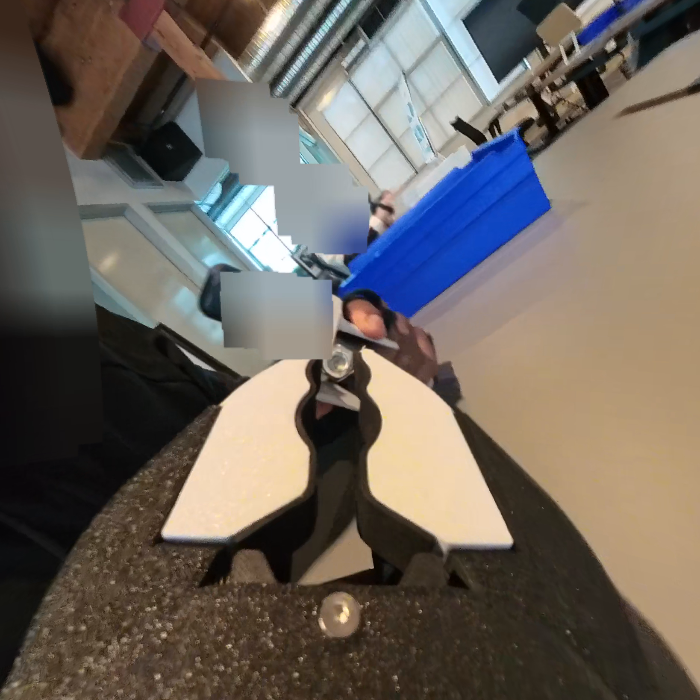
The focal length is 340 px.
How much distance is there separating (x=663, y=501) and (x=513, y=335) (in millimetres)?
172

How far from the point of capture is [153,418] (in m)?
0.294

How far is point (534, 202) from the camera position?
0.441 m

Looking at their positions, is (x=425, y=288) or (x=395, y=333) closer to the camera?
(x=395, y=333)

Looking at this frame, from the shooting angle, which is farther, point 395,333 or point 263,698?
point 395,333

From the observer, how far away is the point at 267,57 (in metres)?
4.108

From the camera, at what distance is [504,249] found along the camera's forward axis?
0.450 metres

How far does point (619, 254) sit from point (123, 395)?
0.409 metres

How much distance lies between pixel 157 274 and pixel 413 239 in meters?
3.135

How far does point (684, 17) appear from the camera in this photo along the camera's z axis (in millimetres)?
2288

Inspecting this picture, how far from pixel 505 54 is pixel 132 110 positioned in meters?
4.663

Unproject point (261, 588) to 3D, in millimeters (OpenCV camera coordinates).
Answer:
(-13, 36, 48)

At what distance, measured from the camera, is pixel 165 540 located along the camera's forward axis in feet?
0.190

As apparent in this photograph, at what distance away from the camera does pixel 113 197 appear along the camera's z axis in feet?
9.847

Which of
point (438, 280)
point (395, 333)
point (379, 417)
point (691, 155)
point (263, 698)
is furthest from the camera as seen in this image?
point (438, 280)

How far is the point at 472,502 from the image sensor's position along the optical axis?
0.222ft

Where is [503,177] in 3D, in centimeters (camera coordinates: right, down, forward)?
(18.0, -20.1, 42.8)

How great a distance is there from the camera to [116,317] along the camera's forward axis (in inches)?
14.10

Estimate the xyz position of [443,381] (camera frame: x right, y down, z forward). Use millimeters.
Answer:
(83, 29, 308)

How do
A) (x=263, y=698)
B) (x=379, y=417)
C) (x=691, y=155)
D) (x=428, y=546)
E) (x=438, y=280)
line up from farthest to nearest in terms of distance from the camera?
1. (x=438, y=280)
2. (x=691, y=155)
3. (x=379, y=417)
4. (x=428, y=546)
5. (x=263, y=698)

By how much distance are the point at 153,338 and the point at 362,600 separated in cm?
39.1

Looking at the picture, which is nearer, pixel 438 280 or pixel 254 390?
pixel 254 390

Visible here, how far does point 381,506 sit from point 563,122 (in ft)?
19.303
